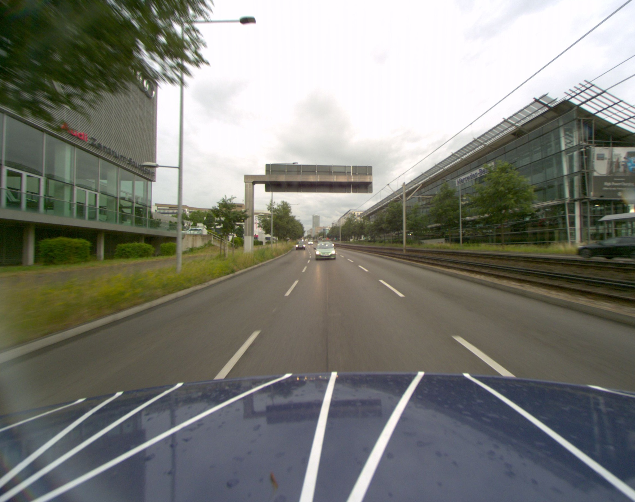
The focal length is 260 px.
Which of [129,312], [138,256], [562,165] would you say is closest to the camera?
[129,312]

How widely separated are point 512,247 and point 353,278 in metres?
28.5

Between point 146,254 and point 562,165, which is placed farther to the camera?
point 562,165

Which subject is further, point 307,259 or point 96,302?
point 307,259

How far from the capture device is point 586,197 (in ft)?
109

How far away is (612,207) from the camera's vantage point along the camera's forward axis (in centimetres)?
3368

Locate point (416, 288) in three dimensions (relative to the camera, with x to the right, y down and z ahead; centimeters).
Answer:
(329, 121, 823)

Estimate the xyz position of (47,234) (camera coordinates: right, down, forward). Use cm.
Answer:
(-1906, -118, 1967)

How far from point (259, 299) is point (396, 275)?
6.32 m

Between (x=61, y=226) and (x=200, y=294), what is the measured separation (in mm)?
14857

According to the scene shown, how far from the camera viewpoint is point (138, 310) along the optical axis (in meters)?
6.67

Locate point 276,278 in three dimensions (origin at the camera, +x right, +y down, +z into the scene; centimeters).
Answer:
(-184, 127, 1225)

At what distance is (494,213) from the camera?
31.5 metres

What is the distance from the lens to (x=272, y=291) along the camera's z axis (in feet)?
30.2

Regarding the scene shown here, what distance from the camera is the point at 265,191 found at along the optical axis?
2373cm

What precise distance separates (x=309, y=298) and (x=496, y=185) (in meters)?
32.7

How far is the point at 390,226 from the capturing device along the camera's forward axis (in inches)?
2587

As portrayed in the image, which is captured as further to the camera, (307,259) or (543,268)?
(307,259)

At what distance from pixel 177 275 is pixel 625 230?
57184mm

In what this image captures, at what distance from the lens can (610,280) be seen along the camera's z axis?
25.5 feet

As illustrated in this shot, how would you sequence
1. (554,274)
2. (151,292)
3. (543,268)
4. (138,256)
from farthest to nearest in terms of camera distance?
(138,256) > (543,268) > (554,274) > (151,292)

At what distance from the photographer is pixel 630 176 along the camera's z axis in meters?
32.8

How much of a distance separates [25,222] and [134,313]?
13.7 m
